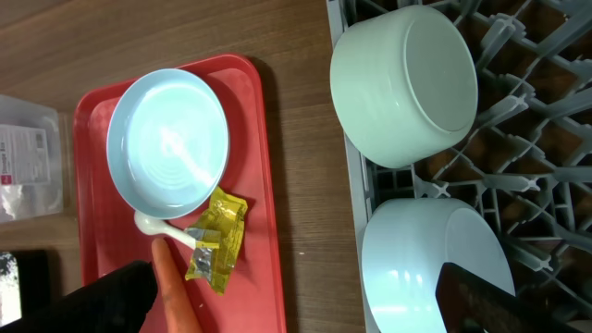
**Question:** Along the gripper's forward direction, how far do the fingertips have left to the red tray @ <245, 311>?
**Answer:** 17.4 centimeters

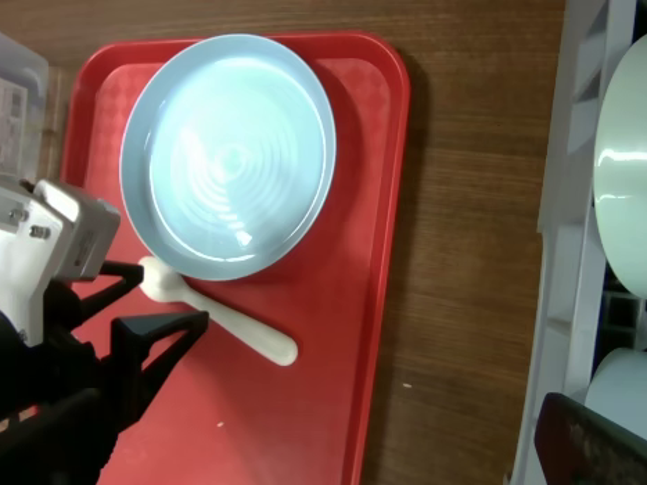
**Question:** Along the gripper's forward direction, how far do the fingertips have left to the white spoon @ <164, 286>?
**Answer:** 24.0 centimeters

